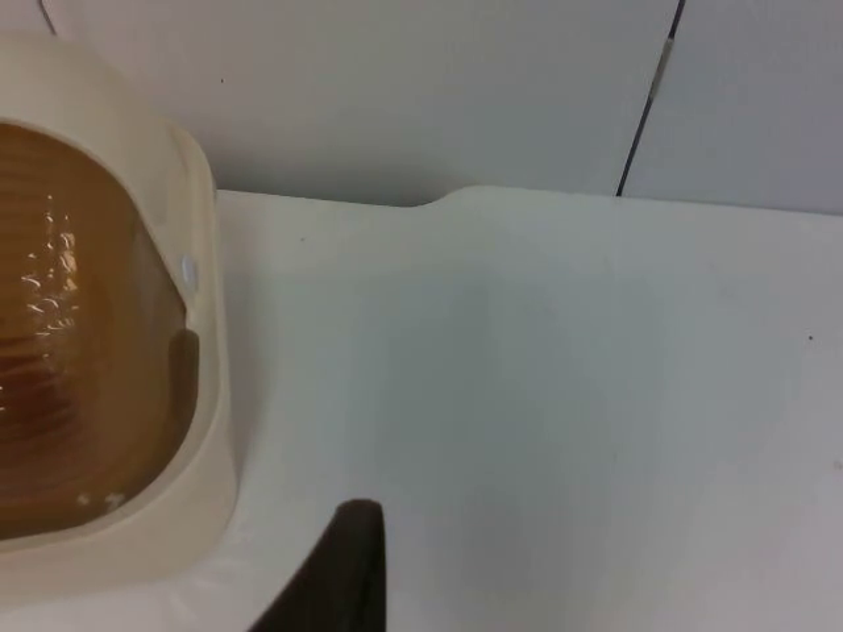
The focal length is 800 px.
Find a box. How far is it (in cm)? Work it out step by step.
Pixel: (199, 396)
Endpoints: (117, 75), (117, 583)
Size in the image = 583 - 75 = 508 px
True size ≈ 25.7 cm
Depth = focal length × true size / size in the image = 800 × 25.7 / 508 = 40.5 cm
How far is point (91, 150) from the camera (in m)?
0.319
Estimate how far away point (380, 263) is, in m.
0.584
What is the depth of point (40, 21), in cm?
53.0
